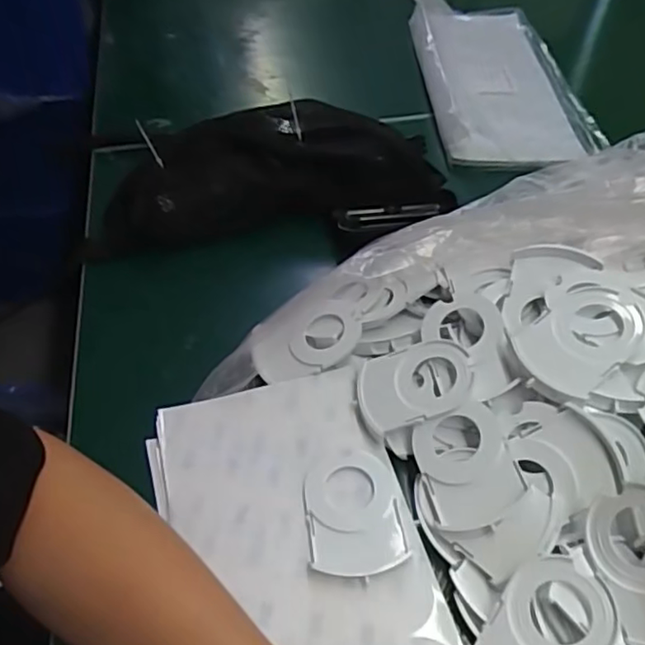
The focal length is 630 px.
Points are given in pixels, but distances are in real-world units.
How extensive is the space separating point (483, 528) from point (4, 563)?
0.257 meters

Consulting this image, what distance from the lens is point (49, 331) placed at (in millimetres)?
1743

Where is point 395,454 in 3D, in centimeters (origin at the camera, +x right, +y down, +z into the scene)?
(4.7, 8.5, 40.7)

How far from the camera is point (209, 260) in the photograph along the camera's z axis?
22.05 inches

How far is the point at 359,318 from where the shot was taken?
46.2cm

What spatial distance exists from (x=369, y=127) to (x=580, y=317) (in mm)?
274

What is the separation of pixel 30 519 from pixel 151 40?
0.738 m

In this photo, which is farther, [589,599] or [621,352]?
[621,352]

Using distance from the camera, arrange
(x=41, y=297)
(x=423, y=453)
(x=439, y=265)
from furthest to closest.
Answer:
(x=41, y=297)
(x=439, y=265)
(x=423, y=453)

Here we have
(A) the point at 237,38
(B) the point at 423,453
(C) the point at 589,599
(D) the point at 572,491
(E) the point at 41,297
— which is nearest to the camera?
(C) the point at 589,599

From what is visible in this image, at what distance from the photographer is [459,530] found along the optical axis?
0.360m

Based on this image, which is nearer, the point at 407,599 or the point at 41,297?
the point at 407,599

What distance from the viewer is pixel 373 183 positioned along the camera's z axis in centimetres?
57.0

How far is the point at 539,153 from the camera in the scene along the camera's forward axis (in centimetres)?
65.0

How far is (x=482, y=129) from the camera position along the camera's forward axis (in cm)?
65.8

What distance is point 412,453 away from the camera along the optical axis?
0.405 metres

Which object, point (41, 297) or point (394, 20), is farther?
point (41, 297)

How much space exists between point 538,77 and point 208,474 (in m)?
0.627

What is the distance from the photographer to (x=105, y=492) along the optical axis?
1.105 feet

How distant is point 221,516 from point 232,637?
0.098 meters

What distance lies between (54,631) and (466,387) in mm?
266

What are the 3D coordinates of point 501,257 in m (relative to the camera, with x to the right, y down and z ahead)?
(0.128, -0.046, 0.454)

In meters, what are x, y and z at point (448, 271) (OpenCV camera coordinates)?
(0.094, -0.038, 0.474)
